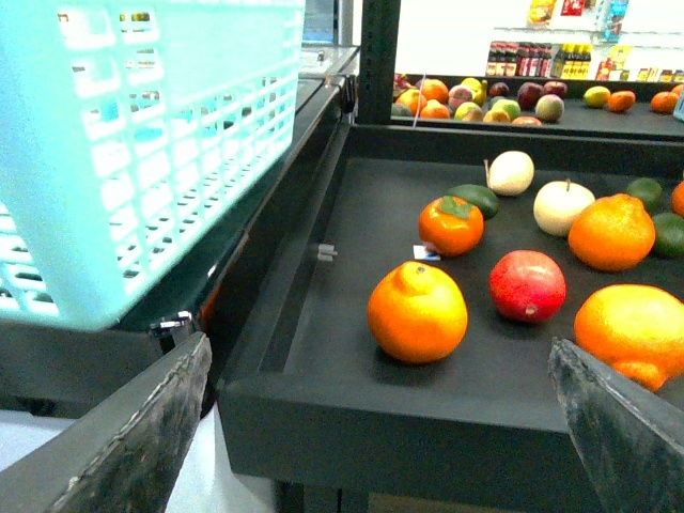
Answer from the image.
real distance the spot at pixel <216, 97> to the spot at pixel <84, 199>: 5.4 inches
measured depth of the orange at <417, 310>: 15.4 inches
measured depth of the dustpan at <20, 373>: no dustpan in this image
